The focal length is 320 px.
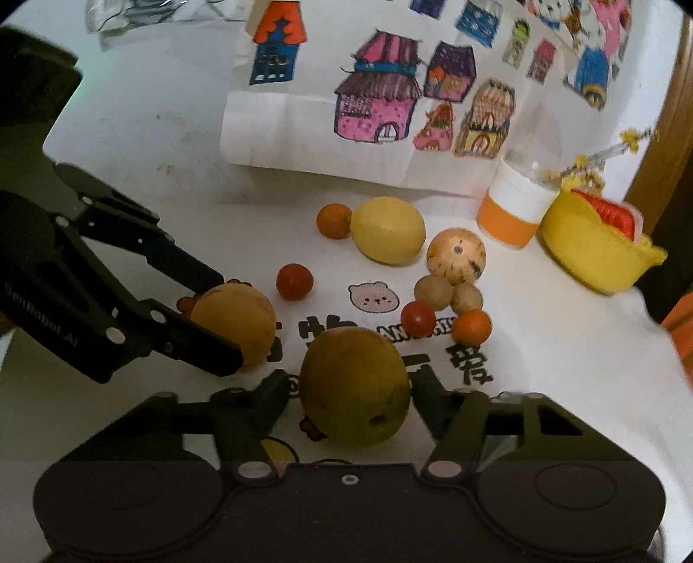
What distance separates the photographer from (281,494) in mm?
49

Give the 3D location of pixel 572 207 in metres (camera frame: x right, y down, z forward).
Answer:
(0.272, -0.111, 0.314)

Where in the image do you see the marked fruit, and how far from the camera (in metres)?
(236, 323), 0.157 metres

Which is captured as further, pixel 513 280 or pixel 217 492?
pixel 513 280

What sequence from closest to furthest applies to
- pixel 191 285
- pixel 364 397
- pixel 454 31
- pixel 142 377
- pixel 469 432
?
pixel 469 432, pixel 364 397, pixel 142 377, pixel 191 285, pixel 454 31

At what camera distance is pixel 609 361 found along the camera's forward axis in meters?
0.258

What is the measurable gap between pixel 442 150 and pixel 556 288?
0.211 metres

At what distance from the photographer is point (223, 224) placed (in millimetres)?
268

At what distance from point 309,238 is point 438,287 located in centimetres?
12.0

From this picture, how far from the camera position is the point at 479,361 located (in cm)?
22.3

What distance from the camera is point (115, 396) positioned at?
0.456 ft

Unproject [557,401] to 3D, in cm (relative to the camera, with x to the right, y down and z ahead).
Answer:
(16.5, 8.1, 20.9)

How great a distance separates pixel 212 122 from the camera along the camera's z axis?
0.778 feet

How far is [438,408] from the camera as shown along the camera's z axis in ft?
0.325

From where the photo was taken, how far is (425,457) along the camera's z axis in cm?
16.0

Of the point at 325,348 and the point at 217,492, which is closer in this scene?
the point at 217,492

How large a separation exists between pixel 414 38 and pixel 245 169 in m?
0.201

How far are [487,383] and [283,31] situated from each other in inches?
12.54

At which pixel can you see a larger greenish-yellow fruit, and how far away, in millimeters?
(353, 386), 117 millimeters
